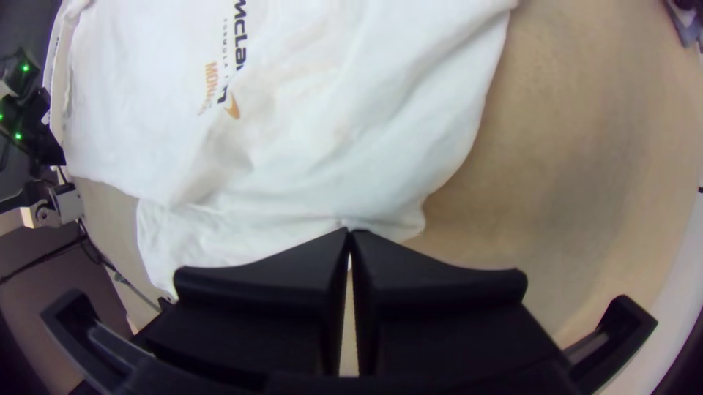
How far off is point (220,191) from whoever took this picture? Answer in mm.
134 millimeters

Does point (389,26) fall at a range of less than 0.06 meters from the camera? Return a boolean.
false

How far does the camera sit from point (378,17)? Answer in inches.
4.0 inches

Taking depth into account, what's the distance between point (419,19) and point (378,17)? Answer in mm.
19 millimeters

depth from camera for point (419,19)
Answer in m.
0.098 meters

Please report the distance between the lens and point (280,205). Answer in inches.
5.0 inches

